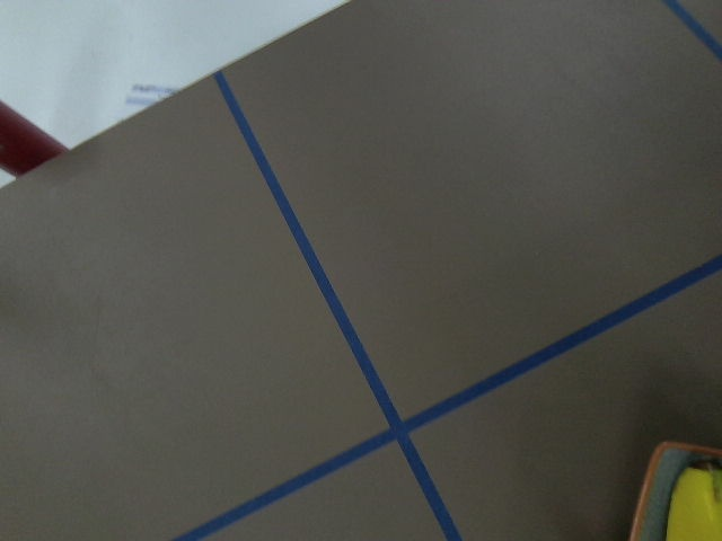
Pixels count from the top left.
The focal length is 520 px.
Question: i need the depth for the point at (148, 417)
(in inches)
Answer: The camera is 17.6 in from the point at (148, 417).

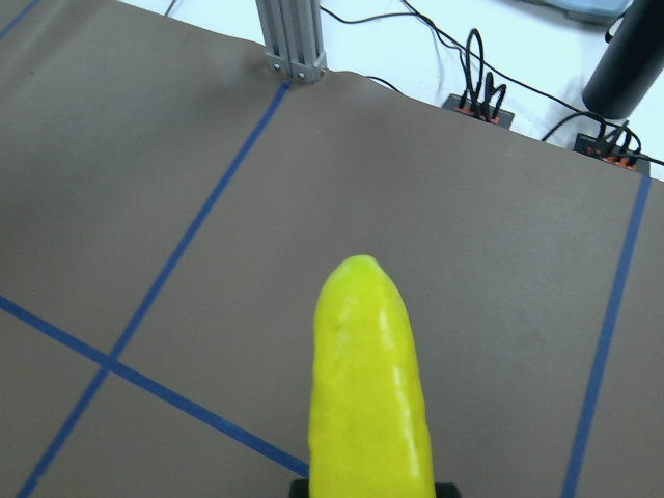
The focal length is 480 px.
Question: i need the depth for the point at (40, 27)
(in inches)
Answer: The camera is 25.1 in from the point at (40, 27).

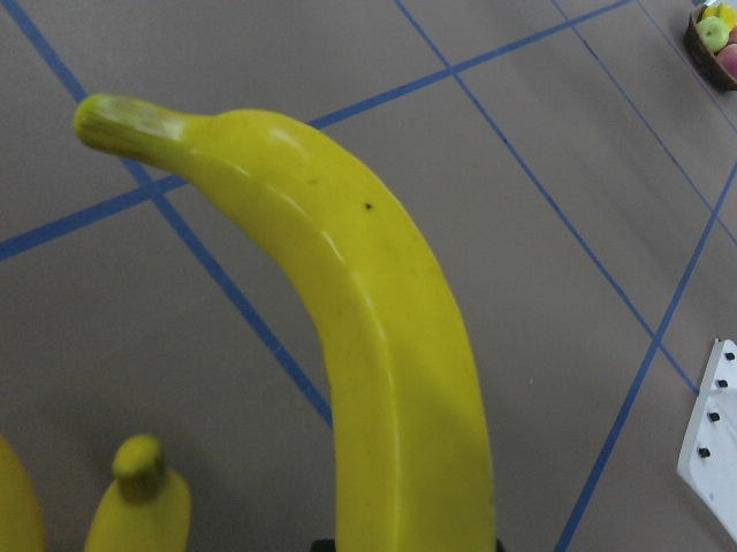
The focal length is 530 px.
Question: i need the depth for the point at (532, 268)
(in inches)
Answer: The camera is 21.7 in from the point at (532, 268).

